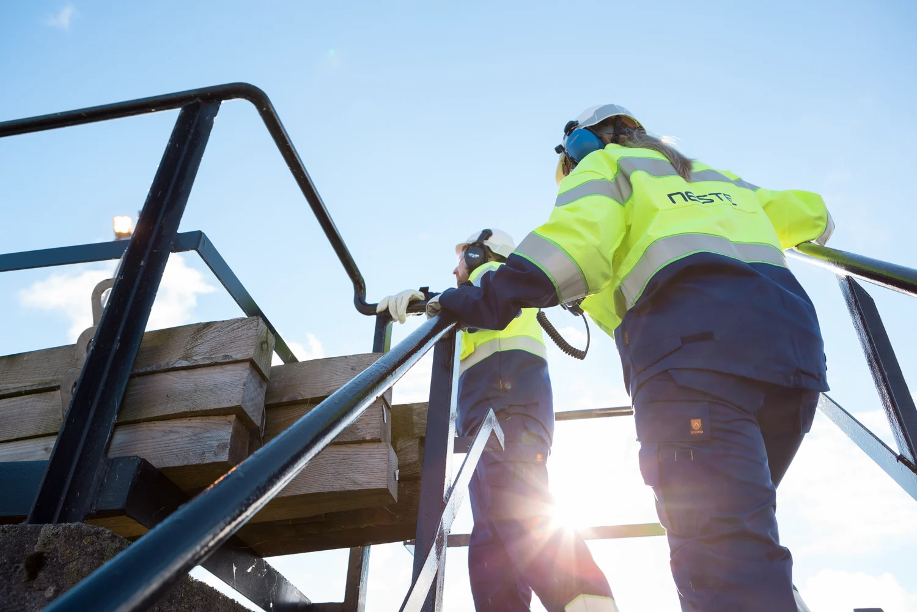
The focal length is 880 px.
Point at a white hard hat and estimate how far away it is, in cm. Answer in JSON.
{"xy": [588, 122], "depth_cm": 277.6}
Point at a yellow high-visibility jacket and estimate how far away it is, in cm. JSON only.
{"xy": [658, 227], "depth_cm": 219.9}
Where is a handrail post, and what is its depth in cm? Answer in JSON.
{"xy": [123, 325], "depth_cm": 188.7}
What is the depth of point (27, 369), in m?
2.207
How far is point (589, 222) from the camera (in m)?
2.170
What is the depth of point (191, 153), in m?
2.126
